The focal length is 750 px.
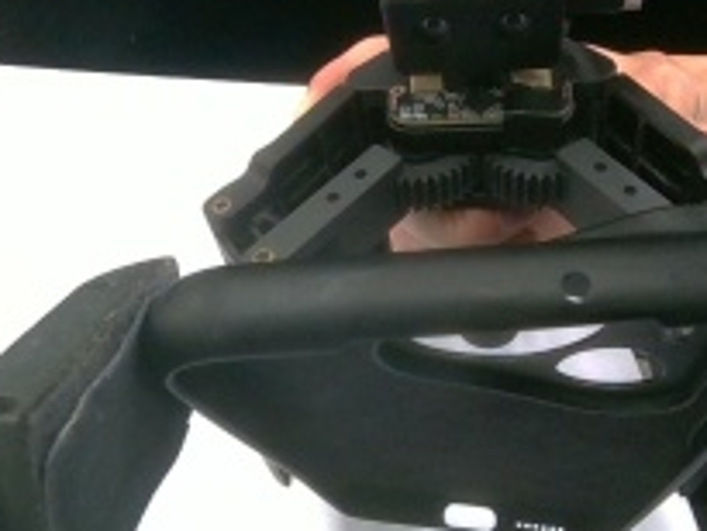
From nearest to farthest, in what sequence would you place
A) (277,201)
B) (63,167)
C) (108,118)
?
(277,201) → (63,167) → (108,118)

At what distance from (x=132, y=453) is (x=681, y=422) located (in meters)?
0.068

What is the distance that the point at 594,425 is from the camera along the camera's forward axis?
0.104 m

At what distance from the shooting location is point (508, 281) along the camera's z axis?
76mm

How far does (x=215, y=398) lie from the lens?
0.306ft

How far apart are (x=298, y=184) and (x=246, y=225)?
18mm

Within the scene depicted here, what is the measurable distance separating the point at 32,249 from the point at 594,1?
0.263 m

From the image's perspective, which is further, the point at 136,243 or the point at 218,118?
the point at 218,118

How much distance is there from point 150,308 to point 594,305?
0.048m

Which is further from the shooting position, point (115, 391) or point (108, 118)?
point (108, 118)

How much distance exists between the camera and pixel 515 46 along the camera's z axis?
18.4cm

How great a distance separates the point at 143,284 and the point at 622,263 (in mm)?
53

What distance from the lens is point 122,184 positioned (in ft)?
1.293

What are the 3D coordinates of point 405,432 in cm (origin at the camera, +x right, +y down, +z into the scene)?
(0.7, 2.3, 10.4)

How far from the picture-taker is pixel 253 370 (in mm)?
91

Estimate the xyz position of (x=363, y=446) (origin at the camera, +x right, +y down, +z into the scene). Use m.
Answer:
(0.002, 0.025, 0.106)

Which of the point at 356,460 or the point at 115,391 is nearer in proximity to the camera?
the point at 115,391

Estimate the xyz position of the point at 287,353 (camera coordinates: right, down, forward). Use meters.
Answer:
(-0.007, 0.010, 0.084)

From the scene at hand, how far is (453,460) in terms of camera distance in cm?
11.1

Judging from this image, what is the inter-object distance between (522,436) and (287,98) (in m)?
0.412

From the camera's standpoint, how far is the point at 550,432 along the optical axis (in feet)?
0.348

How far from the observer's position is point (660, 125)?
6.84 inches

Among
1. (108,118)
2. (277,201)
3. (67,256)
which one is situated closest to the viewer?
(277,201)
